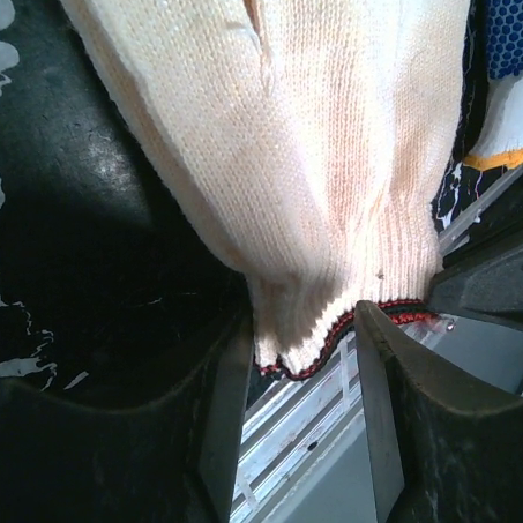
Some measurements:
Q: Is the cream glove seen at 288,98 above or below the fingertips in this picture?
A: above
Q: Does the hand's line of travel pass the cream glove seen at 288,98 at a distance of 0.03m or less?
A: no
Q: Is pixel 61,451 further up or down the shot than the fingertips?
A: down
